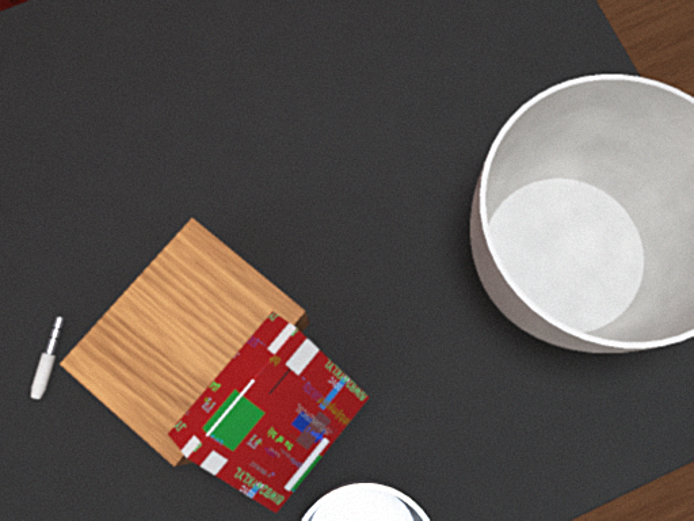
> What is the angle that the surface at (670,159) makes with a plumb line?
~9°
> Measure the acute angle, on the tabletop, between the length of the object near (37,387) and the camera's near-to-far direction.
~12°
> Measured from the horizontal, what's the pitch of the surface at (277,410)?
~50°
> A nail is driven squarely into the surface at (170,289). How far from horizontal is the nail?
~90°
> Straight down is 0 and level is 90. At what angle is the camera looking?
~13°
